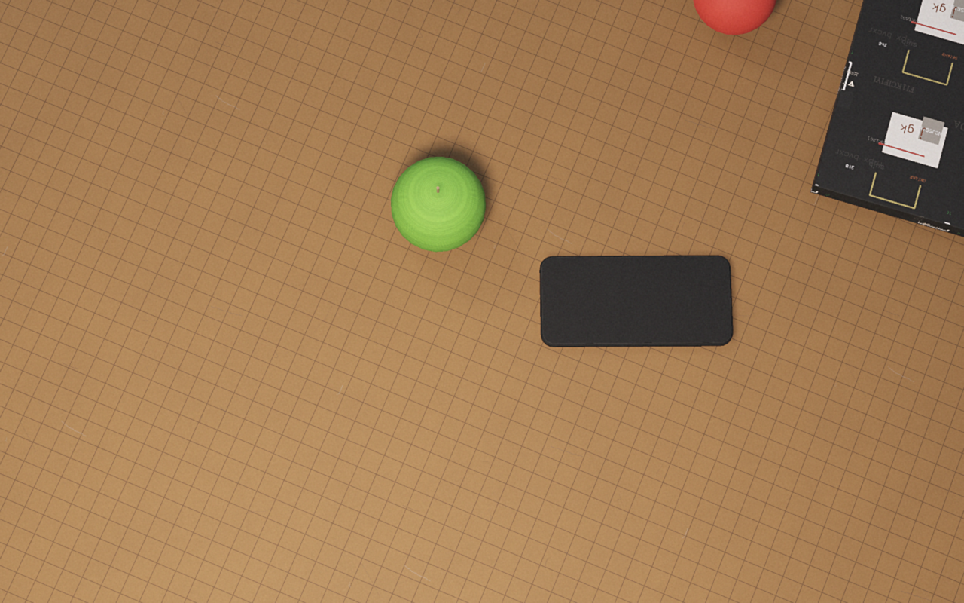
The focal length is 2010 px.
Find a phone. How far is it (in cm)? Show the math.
Location: (636, 301)
Endpoints: (540, 301), (731, 300)
Size in pixels = √((731 - 540)² + (301 - 300)²) = 191 px
Actual size ≈ 15.9 cm
Distance = focal length × actual size / size in pixels = 2010 × 15.9 / 191 = 167.3 cm
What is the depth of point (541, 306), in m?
1.663
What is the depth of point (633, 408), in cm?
165.2
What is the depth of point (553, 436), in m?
1.645
